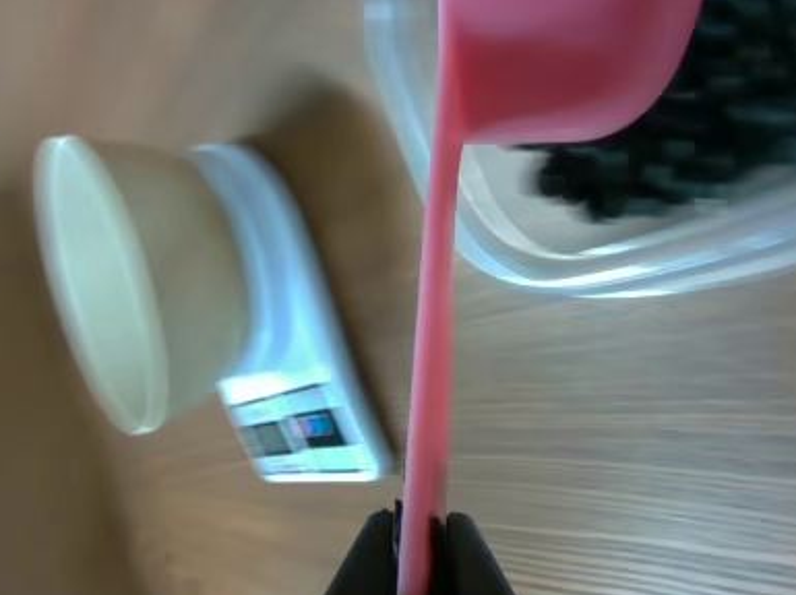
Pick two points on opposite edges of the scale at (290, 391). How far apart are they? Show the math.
Actual size ≈ 21.0 cm
Edges: (202, 147), (326, 480)
Size in the image = sqrt((326 - 202)^2 + (480 - 147)^2) = 355 px
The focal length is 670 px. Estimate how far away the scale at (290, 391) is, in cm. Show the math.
Distance from the camera = focal length * actual size / size in the image = 670 * 21.0 / 355 = 39.6 cm
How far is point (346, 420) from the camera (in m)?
0.366
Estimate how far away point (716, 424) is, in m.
0.219
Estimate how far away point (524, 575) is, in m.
0.315
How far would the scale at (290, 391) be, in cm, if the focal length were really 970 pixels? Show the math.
Distance from the camera = focal length * actual size / size in the image = 970 * 21.0 / 355 = 57.4 cm
